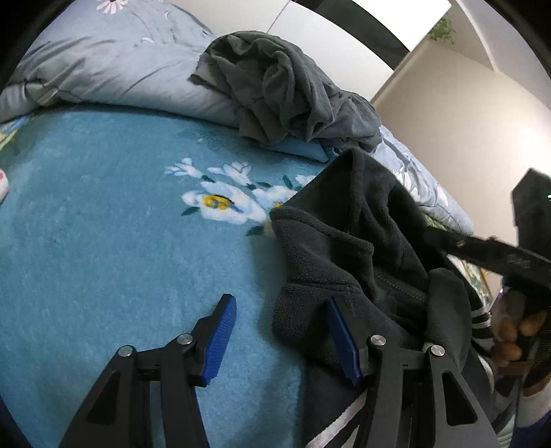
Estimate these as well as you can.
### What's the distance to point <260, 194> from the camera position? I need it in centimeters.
19.8

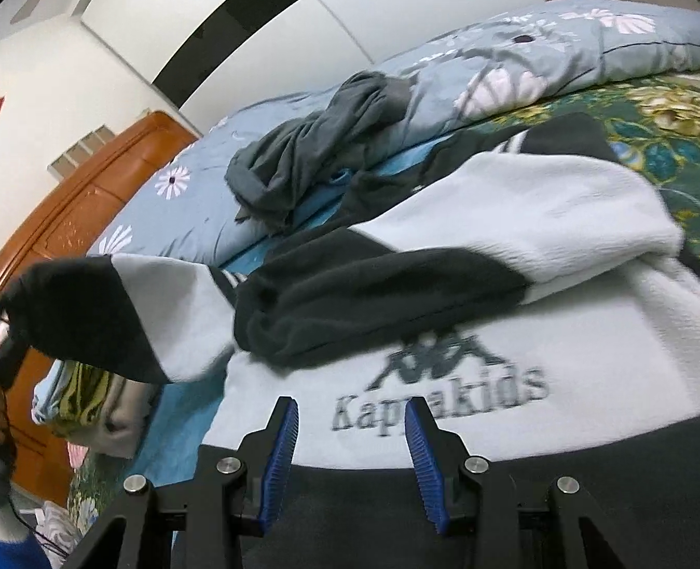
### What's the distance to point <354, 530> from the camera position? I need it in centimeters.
12.4

